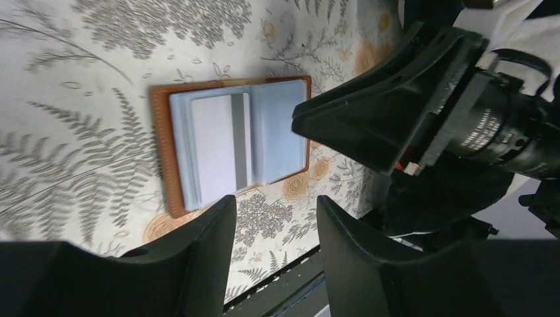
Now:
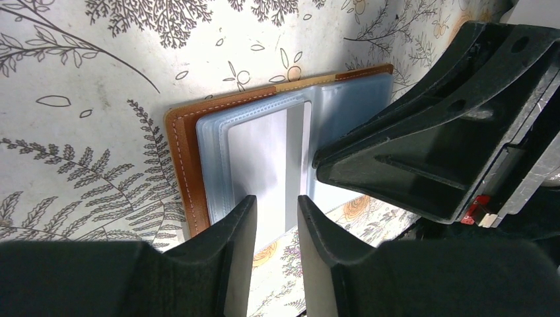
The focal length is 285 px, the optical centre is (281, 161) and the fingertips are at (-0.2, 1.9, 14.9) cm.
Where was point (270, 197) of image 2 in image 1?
[223, 158]
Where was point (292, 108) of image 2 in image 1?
[235, 95]
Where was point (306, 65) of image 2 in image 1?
[233, 74]
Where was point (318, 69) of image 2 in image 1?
[244, 77]
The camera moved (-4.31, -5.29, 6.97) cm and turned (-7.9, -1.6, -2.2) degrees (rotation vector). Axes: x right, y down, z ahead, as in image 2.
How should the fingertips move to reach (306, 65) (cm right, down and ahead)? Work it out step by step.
Same point in image 1: (233, 74)
Lens distortion: small
Without the rotation = (233, 74) rotated by (7.9, 1.6, 2.2) degrees = (243, 28)
Shift in x = 243 - 306 = -63 px
Pixels from centre = 243 - 281 = -38 px
Depth = (focal length * move right - pixels from centre * move ahead) / shift = (285 * (-4.31) - (-38) * 6.97) / (-63) = (-1228.35 - (-264.86)) / (-63) = -963.49 / (-63) = 15.3 cm
Right of the camera = (x - centre x) * depth / focal length = (306 - 281) * 15.3 / 285 = 1.3 cm
Down from the camera = (y - centre y) * depth / focal length = (65 - 161) * 15.3 / 285 = -5.2 cm
From the fingertips = (right, down, depth) - fingertips = (1.3, -5.2, 15.3) - (-0.2, 1.9, 14.9) = (1.5, -7.1, 0.4) cm
Would the fingertips close on that exact spot? no
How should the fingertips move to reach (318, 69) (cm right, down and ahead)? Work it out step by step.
Same point in image 1: (244, 77)
Lens distortion: small
Without the rotation = (244, 77) rotated by (7.9, 1.6, 2.2) degrees = (255, 31)
Shift in x = 255 - 318 = -63 px
Pixels from centre = 255 - 281 = -26 px
Depth = (focal length * move right - pixels from centre * move ahead) / shift = (285 * (-4.31) - (-26) * 6.97) / (-63) = (-1228.35 - (-181.22)) / (-63) = -1047.13 / (-63) = 16.6 cm
Right of the camera = (x - centre x) * depth / focal length = (318 - 281) * 16.6 / 285 = 2.2 cm
Down from the camera = (y - centre y) * depth / focal length = (69 - 161) * 16.6 / 285 = -5.4 cm
From the fingertips = (right, down, depth) - fingertips = (2.2, -5.4, 16.6) - (-0.2, 1.9, 14.9) = (2.4, -7.3, 1.7) cm
Would the fingertips close on that exact spot? no
